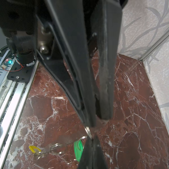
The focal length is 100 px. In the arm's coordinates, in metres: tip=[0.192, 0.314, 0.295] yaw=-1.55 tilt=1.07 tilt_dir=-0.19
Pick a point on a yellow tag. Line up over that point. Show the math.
Yellow tag: at (34, 149)
Going straight down, the gripper lands at: (59, 147)
Gap right in the image ≈ -0.073 m
Gap up in the image ≈ -0.004 m
Image right, in the arm's axes = (cos(yaw), sin(yaw)) = (cos(-1.55), sin(-1.55)) = (0.021, -1.000)
Image up, in the arm's axes = (-sin(yaw), cos(yaw)) = (1.000, 0.021)
Move = gap right × image right + gap up × image up = -0.073 × (0.021, -1.000) + (-0.004) × (1.000, 0.021) = (-0.006, 0.073) m
Goal = tip + move = (0.192, 0.314) + (-0.006, 0.073) = (0.186, 0.387) m
Length of the move = √((-0.006)² + 0.073²) = 0.073 m
Lined up before the move (within 0.02 m)? 0.073 ≥ 0.02, so no
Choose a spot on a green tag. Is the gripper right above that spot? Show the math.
Green tag: at (78, 146)
Going straight down, the gripper lands at: (59, 147)
Gap right in the image ≈ 0.065 m
Gap up in the image ≈ 0.001 m
Image right, in the arm's axes = (cos(yaw), sin(yaw)) = (cos(-1.55), sin(-1.55)) = (0.021, -1.000)
Image up, in the arm's axes = (-sin(yaw), cos(yaw)) = (1.000, 0.021)
Move = gap right × image right + gap up × image up = 0.065 × (0.021, -1.000) + 0.001 × (1.000, 0.021) = (0.002, -0.065) m
Goal = tip + move = (0.192, 0.314) + (0.002, -0.065) = (0.194, 0.249) m
Length of the move = √(0.002² + (-0.065)²) = 0.065 m
Lined up (within 0.02 m)? 0.065 ≥ 0.02, so no
